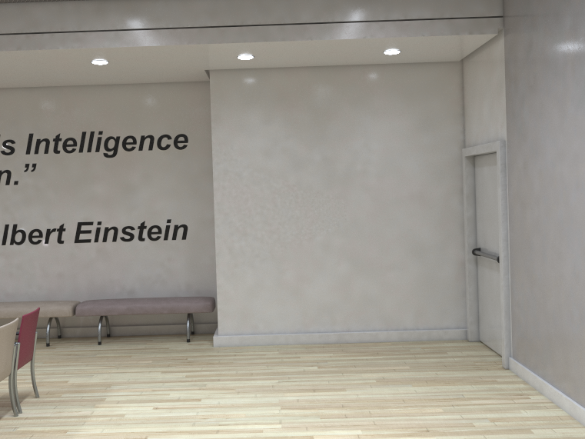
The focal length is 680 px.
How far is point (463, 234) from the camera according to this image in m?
8.73

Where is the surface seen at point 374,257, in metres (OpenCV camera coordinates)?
(1.04, 0.48, 8.71)

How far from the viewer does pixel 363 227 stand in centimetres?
869

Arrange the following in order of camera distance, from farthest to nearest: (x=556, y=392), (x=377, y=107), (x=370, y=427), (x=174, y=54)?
(x=377, y=107) > (x=174, y=54) > (x=556, y=392) > (x=370, y=427)

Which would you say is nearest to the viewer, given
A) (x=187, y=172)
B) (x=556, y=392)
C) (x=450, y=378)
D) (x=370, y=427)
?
(x=370, y=427)

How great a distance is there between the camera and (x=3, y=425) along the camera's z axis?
19.1 ft

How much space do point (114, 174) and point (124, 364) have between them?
2820mm

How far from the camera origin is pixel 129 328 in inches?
372

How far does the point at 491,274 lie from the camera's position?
8.01 meters

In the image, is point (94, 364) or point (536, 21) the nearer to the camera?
point (536, 21)

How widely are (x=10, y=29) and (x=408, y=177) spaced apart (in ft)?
16.2

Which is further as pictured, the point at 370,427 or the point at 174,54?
the point at 174,54

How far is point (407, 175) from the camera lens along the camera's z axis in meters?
8.68

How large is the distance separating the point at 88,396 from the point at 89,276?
3.09 metres

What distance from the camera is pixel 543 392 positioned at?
6.38 meters

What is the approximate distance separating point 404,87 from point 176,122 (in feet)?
10.3

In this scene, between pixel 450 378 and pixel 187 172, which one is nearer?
pixel 450 378

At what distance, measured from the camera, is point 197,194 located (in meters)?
9.46

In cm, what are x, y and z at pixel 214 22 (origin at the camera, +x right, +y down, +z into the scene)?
(-81, -205, 702)

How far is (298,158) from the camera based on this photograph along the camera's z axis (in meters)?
8.64

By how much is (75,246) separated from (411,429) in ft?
18.7

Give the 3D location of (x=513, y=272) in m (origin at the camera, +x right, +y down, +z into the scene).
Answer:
(2.26, 0.54, 7.13)

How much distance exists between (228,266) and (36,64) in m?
3.35
